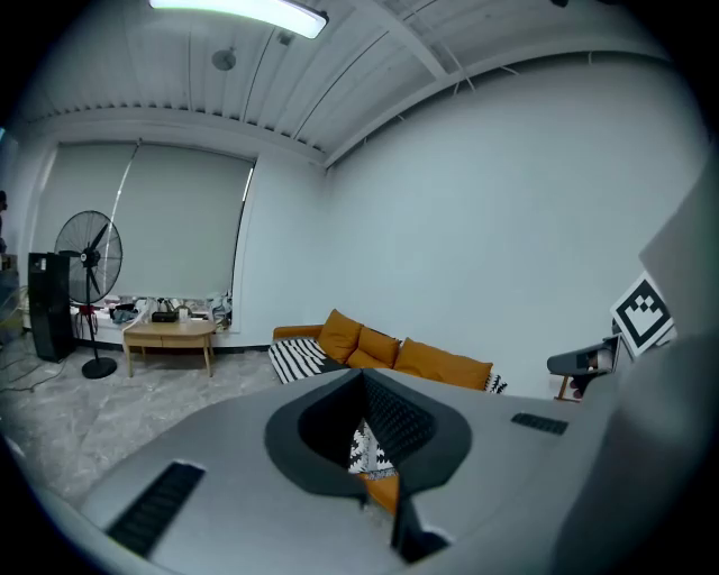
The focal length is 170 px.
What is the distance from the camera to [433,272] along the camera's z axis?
3.337 feet

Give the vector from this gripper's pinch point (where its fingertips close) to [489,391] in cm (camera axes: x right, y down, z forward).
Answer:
(63.7, 46.1, 52.0)

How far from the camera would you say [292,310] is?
2.133 m

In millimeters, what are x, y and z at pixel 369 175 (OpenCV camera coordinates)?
(119, -1148, 1571)

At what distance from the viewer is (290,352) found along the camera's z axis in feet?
4.340

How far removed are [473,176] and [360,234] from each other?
1053mm

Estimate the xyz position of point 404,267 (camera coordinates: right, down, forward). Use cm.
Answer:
(33.9, -13.5, 118.3)

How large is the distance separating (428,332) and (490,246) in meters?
0.621

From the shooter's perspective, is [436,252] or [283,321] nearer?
[436,252]

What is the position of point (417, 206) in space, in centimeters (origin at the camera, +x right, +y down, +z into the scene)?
(43.5, -58.8, 113.2)

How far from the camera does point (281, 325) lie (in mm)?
2060

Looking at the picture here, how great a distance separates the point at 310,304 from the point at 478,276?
1.955 m

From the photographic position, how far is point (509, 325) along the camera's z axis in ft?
2.179

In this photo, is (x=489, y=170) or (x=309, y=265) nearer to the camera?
(x=489, y=170)

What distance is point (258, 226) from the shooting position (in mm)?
1799

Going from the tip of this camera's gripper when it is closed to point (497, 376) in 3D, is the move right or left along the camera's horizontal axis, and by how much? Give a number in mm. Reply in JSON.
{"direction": "right", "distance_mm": 691}

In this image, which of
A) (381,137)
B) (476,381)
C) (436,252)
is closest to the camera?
(476,381)

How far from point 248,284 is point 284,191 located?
1.253 metres

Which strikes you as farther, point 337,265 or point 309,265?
point 309,265

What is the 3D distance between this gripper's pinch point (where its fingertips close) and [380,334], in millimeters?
1125

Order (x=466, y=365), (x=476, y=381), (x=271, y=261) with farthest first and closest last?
(x=271, y=261)
(x=466, y=365)
(x=476, y=381)

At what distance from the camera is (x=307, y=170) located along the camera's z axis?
2043 mm

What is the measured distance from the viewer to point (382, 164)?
4.704 ft

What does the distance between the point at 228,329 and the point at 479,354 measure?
235.4 cm

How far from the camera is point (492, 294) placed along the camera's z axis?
0.745 metres

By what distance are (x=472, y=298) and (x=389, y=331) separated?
0.630 metres

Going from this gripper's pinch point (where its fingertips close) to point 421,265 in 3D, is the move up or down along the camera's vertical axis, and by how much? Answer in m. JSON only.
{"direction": "up", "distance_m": 0.194}
